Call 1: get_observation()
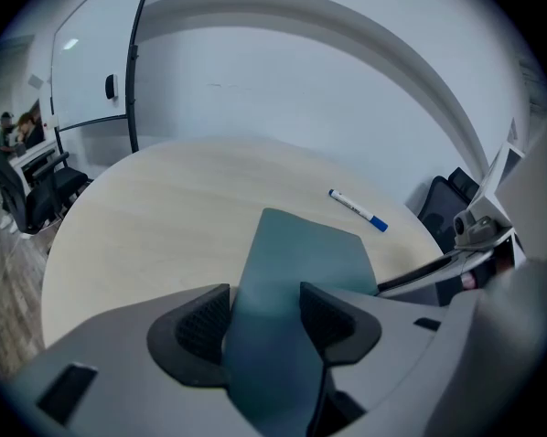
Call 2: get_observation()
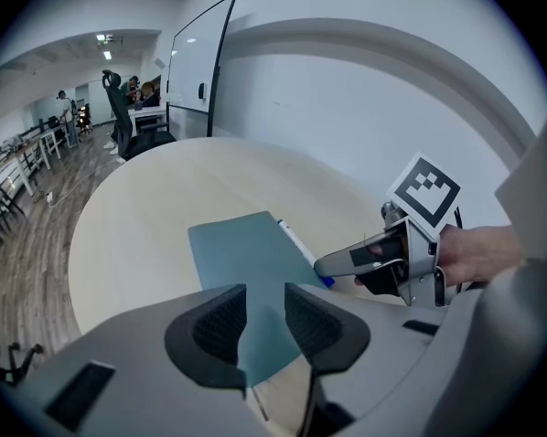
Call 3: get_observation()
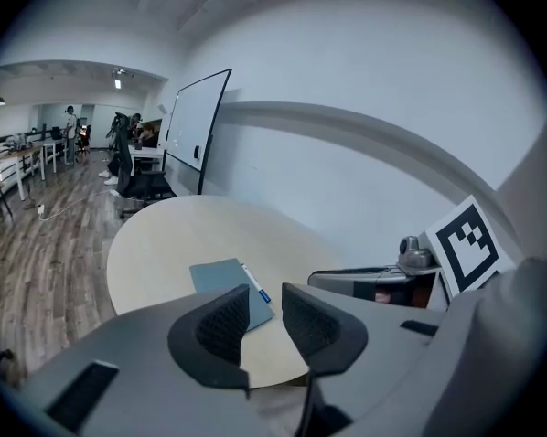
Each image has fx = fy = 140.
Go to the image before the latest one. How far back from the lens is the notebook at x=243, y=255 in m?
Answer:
It's about 0.199 meters away.
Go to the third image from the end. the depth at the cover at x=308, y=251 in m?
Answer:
Roughly 0.139 meters from the viewpoint.
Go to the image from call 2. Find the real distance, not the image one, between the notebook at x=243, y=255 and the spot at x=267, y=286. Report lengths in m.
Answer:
Roughly 0.057 meters in a straight line.
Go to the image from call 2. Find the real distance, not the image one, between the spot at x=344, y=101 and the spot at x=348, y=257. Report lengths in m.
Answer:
0.844 meters or so.
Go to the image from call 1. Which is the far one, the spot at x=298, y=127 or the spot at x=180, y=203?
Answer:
I think the spot at x=298, y=127.
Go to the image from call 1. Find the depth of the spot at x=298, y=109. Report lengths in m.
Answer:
0.627 meters.
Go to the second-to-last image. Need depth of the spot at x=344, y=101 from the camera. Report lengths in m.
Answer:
About 0.569 meters.
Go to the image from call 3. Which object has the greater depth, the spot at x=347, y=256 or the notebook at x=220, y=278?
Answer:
My answer is the spot at x=347, y=256.
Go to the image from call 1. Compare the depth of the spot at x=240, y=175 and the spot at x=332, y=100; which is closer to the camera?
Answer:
The spot at x=240, y=175 is the nearer one.
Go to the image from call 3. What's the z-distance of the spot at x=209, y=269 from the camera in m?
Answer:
Looks like 0.388 meters.
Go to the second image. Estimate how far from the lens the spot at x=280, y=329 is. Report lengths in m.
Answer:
The camera is 0.135 meters from the spot at x=280, y=329.
